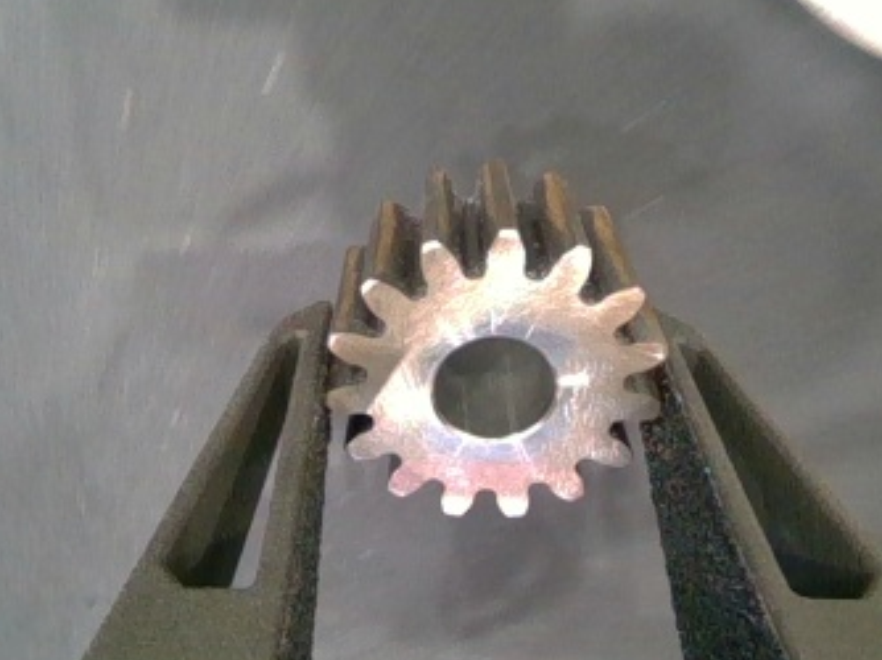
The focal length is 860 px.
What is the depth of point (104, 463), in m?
0.168
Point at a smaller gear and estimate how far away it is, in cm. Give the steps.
Location: (495, 381)
Edges: (381, 215), (582, 487)
Size in the image = sqrt((582 - 381)^2 + (487 - 215)^2) = 338 px
Physical size: about 4.5 cm
Depth = focal length * physical size / size in the image = 860 * 4.5 / 338 = 11.4 cm
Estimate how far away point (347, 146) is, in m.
0.140
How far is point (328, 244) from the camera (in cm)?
14.8
